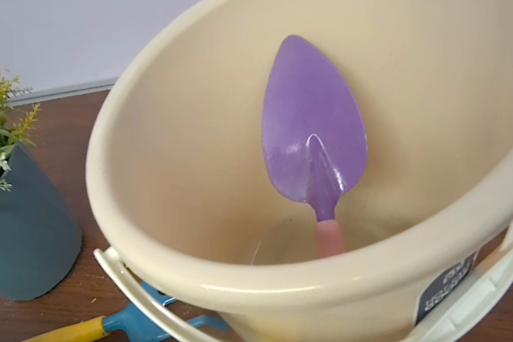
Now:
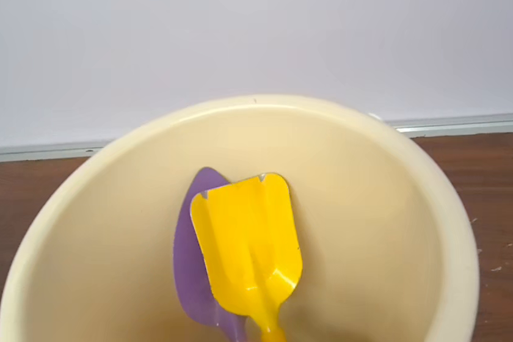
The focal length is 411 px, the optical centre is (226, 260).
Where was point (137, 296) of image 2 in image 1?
[212, 175]
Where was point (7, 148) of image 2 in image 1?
[89, 80]
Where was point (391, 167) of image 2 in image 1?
out of view
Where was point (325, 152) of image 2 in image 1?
out of view
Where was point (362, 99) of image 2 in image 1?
out of view
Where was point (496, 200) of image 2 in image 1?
out of view
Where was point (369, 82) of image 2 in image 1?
out of view
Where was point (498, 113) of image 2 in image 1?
out of view
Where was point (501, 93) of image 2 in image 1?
out of view
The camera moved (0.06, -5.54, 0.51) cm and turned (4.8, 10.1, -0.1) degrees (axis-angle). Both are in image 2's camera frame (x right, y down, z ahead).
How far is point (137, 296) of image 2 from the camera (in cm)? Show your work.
Match in image 1: (212, 175)
Lens distortion: small, but non-square pixels can throw off triangulation
Estimated depth ≈ 28.5 cm
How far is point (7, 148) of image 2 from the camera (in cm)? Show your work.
Match in image 1: (89, 80)
Lens distortion: small, but non-square pixels can throw off triangulation
Estimated depth ≈ 61.0 cm
